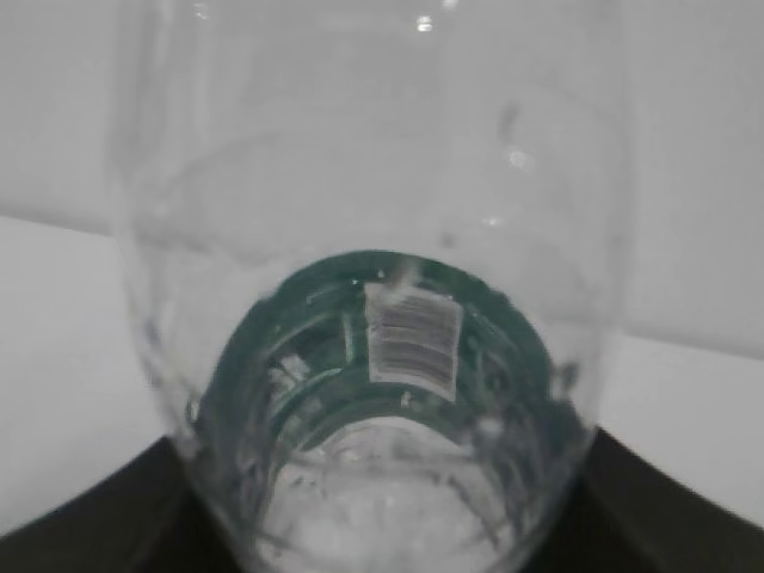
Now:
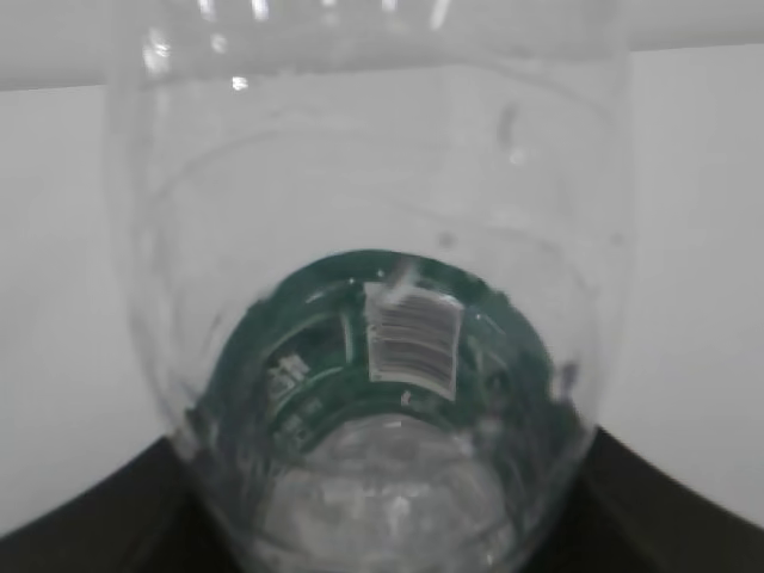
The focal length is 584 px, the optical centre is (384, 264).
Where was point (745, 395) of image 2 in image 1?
out of view
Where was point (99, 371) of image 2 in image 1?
hidden
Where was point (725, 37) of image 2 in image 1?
[637, 329]
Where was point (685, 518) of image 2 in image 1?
on the gripper
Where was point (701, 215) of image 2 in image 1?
hidden
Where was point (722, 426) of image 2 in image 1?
out of view
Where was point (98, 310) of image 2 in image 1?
hidden
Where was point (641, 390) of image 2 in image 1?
out of view
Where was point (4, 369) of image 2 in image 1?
hidden
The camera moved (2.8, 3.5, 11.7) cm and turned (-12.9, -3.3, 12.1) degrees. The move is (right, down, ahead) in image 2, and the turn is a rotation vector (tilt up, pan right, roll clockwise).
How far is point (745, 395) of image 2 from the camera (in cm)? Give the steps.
Match in image 1: out of view, so can't triangulate
Estimated depth ~ 16.9 cm
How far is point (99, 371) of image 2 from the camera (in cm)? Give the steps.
Match in image 1: hidden, so can't triangulate
Estimated depth ~ 21.1 cm
